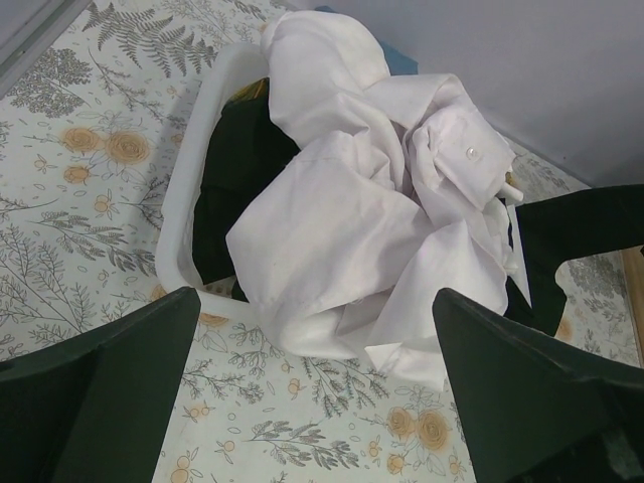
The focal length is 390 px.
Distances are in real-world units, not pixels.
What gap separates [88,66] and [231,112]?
20.8 cm

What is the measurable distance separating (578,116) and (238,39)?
587 millimetres

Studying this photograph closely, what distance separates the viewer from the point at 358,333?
250 millimetres

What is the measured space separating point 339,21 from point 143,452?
0.334 metres

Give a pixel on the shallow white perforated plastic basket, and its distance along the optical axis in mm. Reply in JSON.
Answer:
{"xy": [186, 236], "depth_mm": 286}

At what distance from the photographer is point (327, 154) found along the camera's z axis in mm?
226

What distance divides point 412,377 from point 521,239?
40.4 centimetres

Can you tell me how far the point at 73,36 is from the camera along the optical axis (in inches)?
16.14

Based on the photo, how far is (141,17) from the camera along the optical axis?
45.8 cm

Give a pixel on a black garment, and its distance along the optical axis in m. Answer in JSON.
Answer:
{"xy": [236, 170], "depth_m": 0.296}

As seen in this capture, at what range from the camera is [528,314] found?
0.366 metres

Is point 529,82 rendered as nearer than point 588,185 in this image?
Yes

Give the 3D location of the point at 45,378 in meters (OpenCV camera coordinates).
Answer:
(-0.049, 0.023, 0.068)

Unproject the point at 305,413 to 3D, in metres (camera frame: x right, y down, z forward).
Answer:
(-0.017, 0.153, 0.360)

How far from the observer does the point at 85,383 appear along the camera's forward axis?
0.079m

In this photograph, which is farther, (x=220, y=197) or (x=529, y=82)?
(x=529, y=82)

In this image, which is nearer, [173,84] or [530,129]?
[173,84]

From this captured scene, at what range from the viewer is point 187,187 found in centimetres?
28.6

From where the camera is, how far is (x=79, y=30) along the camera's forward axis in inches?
16.37
